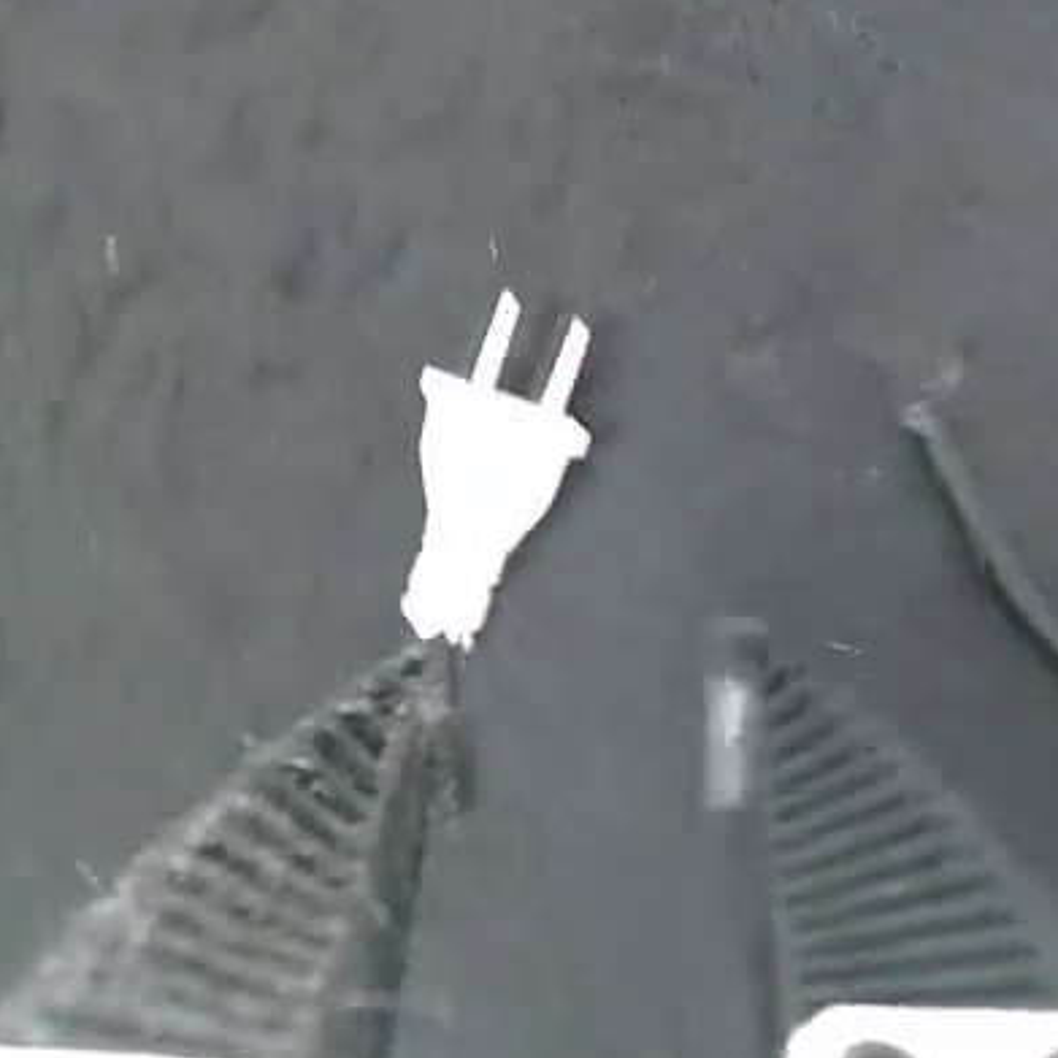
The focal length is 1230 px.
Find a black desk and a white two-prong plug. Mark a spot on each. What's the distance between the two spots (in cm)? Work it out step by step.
Black desk: at (1029, 125), depth ≈ 21.0 cm
White two-prong plug: at (491, 480), depth ≈ 19.4 cm
Offset across the image ≈ 10.9 cm
Depth offset = 21.0 - 19.4 = 1.6 cm
Distance = sqrt(offset across the image^2 + depth offset^2) = sqrt(10.9^2 + 1.6^2) = 11.0 cm
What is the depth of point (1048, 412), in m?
0.21
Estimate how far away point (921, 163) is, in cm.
20.7
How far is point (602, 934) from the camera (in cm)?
19.1
